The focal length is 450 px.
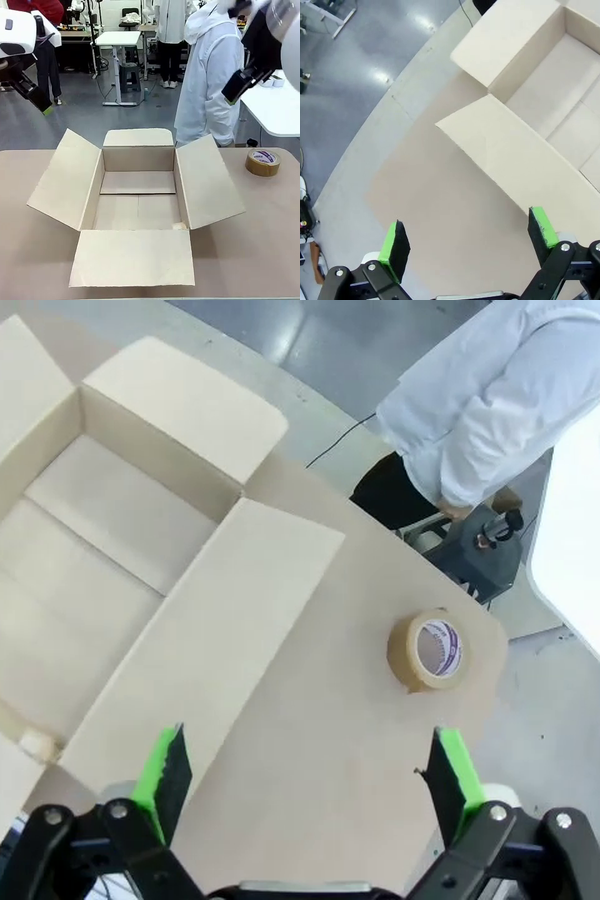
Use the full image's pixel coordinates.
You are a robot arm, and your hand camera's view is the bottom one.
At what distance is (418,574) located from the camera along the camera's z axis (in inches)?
26.10

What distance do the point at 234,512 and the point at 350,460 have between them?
4.724 ft

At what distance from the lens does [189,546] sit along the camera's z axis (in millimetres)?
551

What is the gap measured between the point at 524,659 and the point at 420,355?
1724mm

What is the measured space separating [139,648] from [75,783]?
7.72 inches

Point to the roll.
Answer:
(428, 651)

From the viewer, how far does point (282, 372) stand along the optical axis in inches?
71.70

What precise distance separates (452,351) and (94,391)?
27.75 inches

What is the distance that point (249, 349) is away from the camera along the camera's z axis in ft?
5.92

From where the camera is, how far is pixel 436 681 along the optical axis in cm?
57.2

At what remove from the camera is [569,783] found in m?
1.84

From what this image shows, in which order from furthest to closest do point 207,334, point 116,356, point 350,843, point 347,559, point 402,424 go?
1. point 207,334
2. point 402,424
3. point 347,559
4. point 350,843
5. point 116,356

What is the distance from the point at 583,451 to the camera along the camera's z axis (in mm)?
1003

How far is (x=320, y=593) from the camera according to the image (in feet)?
1.97

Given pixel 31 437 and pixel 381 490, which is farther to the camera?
pixel 381 490

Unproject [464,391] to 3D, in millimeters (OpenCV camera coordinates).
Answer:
(335, -422, 800)

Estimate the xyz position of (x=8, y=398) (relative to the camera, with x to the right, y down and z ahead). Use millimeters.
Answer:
(-322, -228, 387)

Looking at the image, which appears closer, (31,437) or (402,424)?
(31,437)

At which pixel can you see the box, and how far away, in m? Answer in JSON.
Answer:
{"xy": [48, 588], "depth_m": 0.478}
